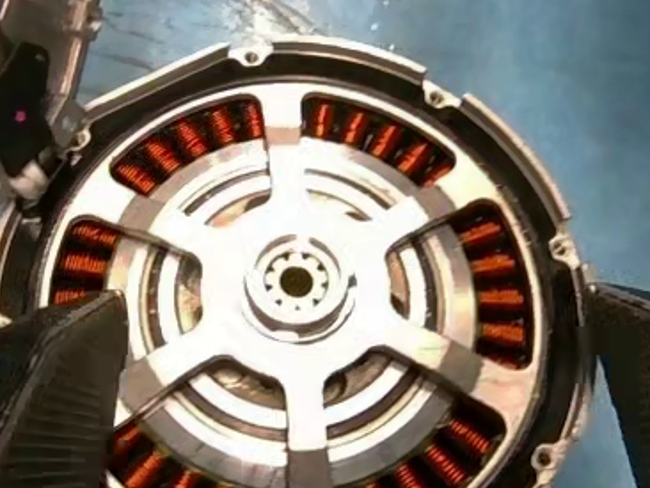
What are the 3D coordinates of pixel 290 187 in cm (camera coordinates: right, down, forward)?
(-0.6, -0.9, 11.5)

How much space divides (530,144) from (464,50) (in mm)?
30

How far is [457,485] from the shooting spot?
10.1cm

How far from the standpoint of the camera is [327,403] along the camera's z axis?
0.104 metres

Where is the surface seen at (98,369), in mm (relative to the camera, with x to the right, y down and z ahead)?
(-29, 16, 88)

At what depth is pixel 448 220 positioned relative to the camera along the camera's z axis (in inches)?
4.66

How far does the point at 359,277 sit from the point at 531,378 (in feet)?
0.100

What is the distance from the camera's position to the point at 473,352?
108mm

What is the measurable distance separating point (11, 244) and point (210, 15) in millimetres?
86

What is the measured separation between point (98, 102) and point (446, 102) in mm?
59

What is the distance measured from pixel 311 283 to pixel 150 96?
0.139 ft

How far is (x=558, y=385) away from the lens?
0.108 metres

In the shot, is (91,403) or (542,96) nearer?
(91,403)

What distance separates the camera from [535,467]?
100 mm

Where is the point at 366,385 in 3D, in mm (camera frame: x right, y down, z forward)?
(6, 22, 106)

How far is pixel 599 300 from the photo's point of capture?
4.06 inches

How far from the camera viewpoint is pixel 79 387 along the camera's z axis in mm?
81

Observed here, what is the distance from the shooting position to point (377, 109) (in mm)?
122

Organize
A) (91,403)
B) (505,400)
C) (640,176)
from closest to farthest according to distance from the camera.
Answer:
(91,403), (505,400), (640,176)

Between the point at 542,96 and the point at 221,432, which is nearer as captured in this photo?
the point at 221,432

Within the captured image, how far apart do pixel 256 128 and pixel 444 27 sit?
7.7 centimetres

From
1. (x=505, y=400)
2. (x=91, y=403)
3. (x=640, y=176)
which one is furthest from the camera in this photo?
(x=640, y=176)

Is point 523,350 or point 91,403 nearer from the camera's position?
point 91,403
